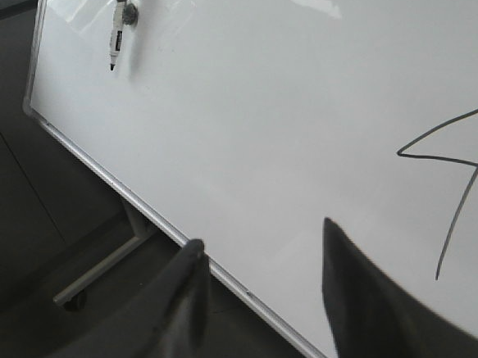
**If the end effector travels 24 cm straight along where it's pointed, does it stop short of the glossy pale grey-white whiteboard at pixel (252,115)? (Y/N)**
Y.

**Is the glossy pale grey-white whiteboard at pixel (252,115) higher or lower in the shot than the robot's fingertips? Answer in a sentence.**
The glossy pale grey-white whiteboard at pixel (252,115) is higher in the shot.

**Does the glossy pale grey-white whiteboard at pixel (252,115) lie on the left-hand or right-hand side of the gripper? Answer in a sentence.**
In the photo, the glossy pale grey-white whiteboard at pixel (252,115) is found to the left of the gripper.

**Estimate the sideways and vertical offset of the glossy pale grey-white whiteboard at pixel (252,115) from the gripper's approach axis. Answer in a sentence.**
The in-plane displacement from the gripper axis to the glossy pale grey-white whiteboard at pixel (252,115) amounts to 1.4 cm to the left and 4.9 cm down.

